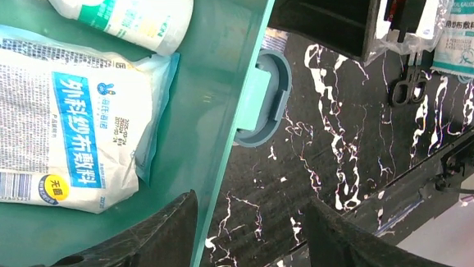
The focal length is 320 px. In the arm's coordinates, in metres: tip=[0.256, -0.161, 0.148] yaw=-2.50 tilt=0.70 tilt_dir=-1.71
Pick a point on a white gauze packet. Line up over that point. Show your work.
White gauze packet: pixel (71, 132)
Where the gripper would land: (166, 126)
Offset right in the image ~ -0.066 m
Offset up in the image ~ 0.019 m
Image right, in the arm's axes = (cos(yaw), sin(yaw)) = (cos(-2.50), sin(-2.50)) = (-0.801, -0.598)
Image up, in the arm's axes = (-sin(yaw), cos(yaw)) = (0.598, -0.801)
Move = offset right * image right + offset up * image up = -0.066 * (-0.801, -0.598) + 0.019 * (0.598, -0.801) = (0.064, 0.024) m
New position = tip + move = (0.256, -0.161) + (0.064, 0.024) = (0.320, -0.137) m
Length of the move = sqrt(0.064**2 + 0.024**2) = 0.068 m
Already lined up (within 0.02 m)? 0.068 >= 0.02, so no
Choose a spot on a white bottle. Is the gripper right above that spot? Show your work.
White bottle: pixel (129, 2)
Where the gripper would land: (166, 126)
Offset right in the image ~ -0.026 m
Offset up in the image ~ 0.086 m
Image right, in the arm's axes = (cos(yaw), sin(yaw)) = (cos(-2.50), sin(-2.50)) = (-0.801, -0.598)
Image up, in the arm's axes = (-sin(yaw), cos(yaw)) = (0.598, -0.801)
Move = offset right * image right + offset up * image up = -0.026 * (-0.801, -0.598) + 0.086 * (0.598, -0.801) = (0.072, -0.053) m
New position = tip + move = (0.256, -0.161) + (0.072, -0.053) = (0.328, -0.214) m
Length of the move = sqrt(0.072**2 + (-0.053)**2) = 0.089 m
Lined up (within 0.02 m)? 0.089 >= 0.02, so no
